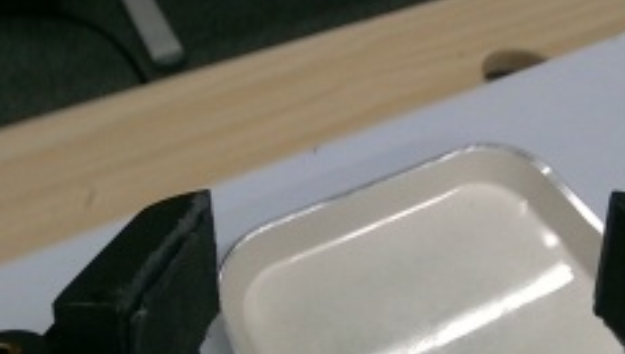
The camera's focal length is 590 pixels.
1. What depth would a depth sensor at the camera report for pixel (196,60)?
1337 millimetres
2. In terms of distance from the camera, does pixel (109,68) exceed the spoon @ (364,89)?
not in the image
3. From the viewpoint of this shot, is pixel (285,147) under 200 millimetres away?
nope
